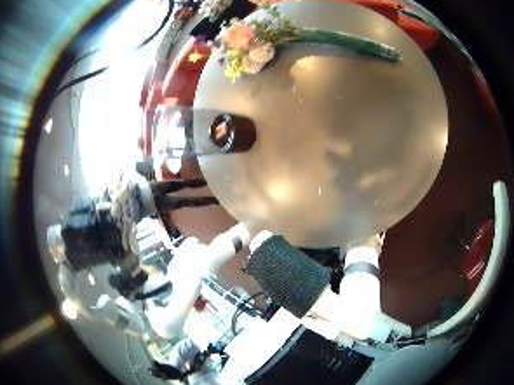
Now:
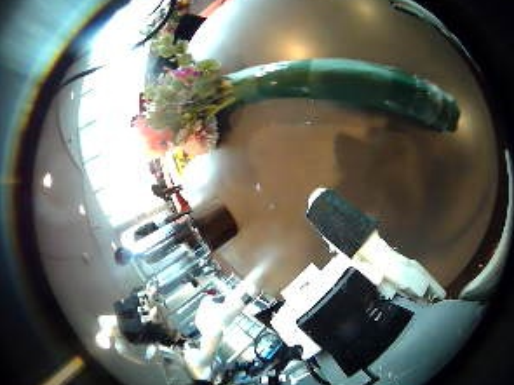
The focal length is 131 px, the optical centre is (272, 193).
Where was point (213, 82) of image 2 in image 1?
[290, 28]
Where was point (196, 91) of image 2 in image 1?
[280, 27]
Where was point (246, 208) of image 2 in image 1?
[275, 110]
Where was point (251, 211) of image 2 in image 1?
[279, 111]
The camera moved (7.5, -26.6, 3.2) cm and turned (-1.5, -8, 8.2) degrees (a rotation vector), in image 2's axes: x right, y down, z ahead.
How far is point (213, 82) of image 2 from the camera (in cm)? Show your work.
Same point in image 1: (290, 28)
Lens distortion: too large to triangulate
Estimated depth ≈ 11.5 cm
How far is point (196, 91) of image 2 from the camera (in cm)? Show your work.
Same point in image 1: (280, 27)
Lens distortion: too large to triangulate
Estimated depth ≈ 11.5 cm
